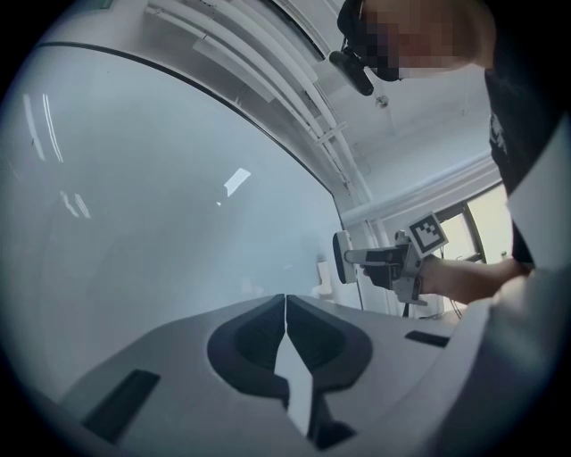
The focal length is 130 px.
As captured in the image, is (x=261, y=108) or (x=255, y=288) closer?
(x=255, y=288)

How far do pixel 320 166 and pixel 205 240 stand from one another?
8.122 feet

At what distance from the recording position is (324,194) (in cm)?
53.2

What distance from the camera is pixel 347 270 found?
257 millimetres

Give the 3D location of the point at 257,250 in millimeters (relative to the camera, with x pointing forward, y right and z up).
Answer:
(167, -36, -28)

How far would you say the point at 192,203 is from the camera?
0.12 meters

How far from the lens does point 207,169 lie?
0.15 metres

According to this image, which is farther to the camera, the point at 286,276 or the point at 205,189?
the point at 286,276

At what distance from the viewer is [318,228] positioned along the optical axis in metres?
0.35

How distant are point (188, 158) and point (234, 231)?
4.21 inches

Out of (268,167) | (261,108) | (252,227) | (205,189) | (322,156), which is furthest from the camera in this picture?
(322,156)

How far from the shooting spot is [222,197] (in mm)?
154

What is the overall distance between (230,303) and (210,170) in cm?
15.8

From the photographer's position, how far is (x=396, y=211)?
1.73m

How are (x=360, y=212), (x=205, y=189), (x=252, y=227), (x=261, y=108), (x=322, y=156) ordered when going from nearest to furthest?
(x=205, y=189) → (x=252, y=227) → (x=261, y=108) → (x=360, y=212) → (x=322, y=156)

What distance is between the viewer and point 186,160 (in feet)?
0.42

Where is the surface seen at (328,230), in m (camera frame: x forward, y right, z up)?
(0.413, 0.136, -0.007)

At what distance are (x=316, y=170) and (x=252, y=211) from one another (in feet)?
6.47

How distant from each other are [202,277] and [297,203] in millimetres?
247

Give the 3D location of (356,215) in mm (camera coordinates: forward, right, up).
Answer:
(1643, 926, 172)

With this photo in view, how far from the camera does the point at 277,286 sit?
0.17 m

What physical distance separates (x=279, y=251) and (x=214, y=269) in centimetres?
10.1

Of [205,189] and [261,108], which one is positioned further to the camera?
[261,108]
